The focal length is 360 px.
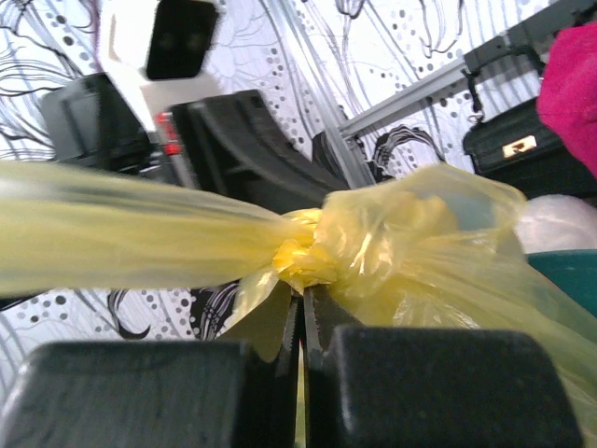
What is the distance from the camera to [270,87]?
81.2cm

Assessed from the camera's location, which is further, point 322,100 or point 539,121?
point 322,100

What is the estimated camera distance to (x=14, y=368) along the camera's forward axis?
585mm

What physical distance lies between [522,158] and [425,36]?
0.265 m

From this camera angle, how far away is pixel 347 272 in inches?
4.85

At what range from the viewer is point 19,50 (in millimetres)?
602

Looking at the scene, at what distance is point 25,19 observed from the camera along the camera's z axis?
0.609 m

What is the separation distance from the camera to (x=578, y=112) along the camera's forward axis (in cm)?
32.8

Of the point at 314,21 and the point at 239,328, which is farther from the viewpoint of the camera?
the point at 314,21

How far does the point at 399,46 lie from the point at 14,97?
0.664 m

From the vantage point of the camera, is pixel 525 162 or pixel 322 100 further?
pixel 322 100

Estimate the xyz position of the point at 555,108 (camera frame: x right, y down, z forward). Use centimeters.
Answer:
(24.6, -11.6, 34.5)

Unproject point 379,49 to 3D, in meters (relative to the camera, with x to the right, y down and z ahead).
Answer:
(0.149, -0.338, 0.677)

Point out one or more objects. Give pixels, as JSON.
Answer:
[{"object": "twisted knot", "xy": [303, 255]}, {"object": "taut yellow strand", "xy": [121, 229]}]

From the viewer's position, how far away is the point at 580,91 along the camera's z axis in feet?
1.062

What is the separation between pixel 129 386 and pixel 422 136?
2.434 feet

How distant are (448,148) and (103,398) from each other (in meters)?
0.720

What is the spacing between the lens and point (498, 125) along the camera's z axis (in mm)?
507
